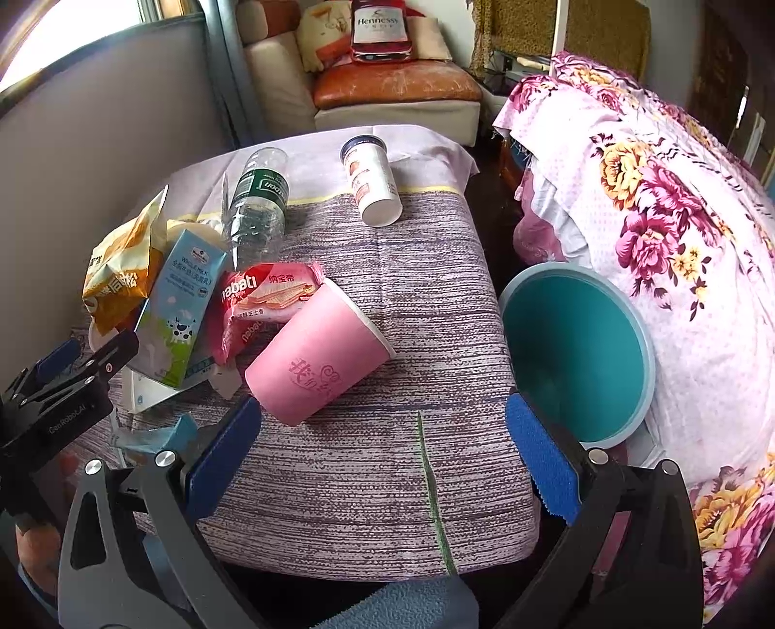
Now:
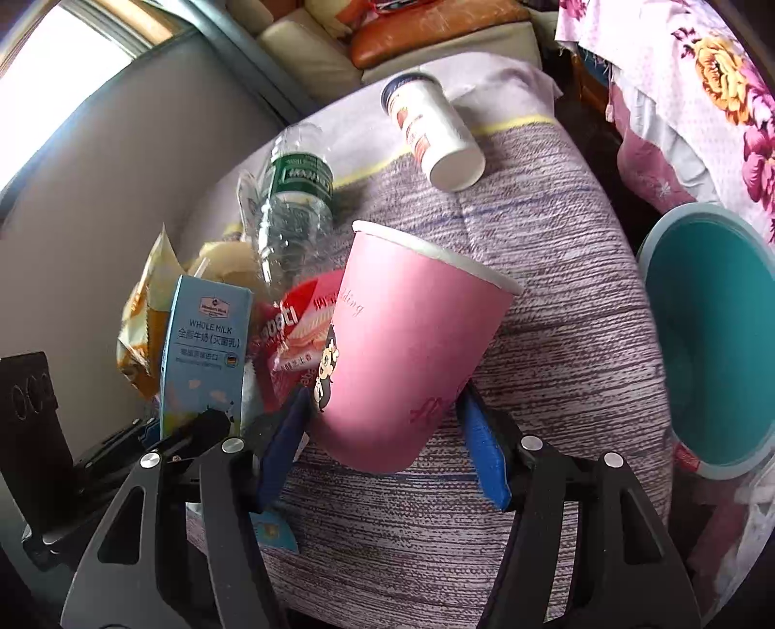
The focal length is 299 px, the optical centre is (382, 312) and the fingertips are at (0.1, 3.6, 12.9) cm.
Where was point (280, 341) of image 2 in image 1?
[240, 297]
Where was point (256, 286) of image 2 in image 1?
[227, 255]
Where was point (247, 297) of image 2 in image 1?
[222, 256]
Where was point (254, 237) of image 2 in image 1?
[227, 223]
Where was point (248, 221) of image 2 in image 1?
[225, 211]
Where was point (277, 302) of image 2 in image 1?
[241, 272]
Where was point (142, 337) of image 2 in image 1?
[138, 265]
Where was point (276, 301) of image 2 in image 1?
[240, 271]
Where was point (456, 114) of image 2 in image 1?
[391, 173]
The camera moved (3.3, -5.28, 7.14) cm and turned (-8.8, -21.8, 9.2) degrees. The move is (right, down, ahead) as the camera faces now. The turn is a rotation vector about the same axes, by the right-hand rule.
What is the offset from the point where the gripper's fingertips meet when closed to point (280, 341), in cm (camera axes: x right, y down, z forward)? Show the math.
Match in image 1: (240, 297)
Lens distortion: too large to triangulate
Depth ≈ 16.4 cm
Right of the camera ≈ -5.9 cm
Down from the camera ≈ 1.7 cm
Offset = (right, down, depth) − fingertips = (-5.9, 1.7, 16.4) − (0.1, 3.6, 12.9) = (-6.0, -1.9, 3.5) cm
Would the fingertips close on that exact spot? no
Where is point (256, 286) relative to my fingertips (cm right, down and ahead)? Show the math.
Match in image 1: (227, 255)
Lens distortion: too large to triangulate
Depth ≈ 20.6 cm
Right of the camera ≈ -9.3 cm
Down from the camera ≈ -1.9 cm
Offset = (right, down, depth) − fingertips = (-9.3, -1.9, 20.6) − (0.1, 3.6, 12.9) = (-9.4, -5.5, 7.7) cm
Would the fingertips close on that exact spot? no
